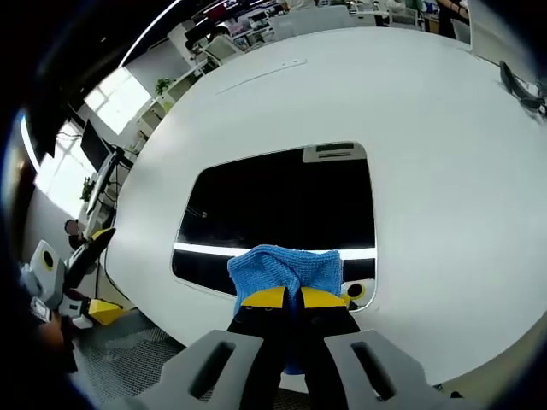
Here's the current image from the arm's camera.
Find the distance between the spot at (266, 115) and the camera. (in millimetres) 265 millimetres
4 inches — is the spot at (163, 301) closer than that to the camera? No
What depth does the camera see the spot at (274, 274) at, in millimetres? 114 millimetres
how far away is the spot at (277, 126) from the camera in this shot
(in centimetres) 23.9 centimetres
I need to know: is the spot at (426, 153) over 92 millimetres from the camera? Yes
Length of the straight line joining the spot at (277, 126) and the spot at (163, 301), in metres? 0.294 metres
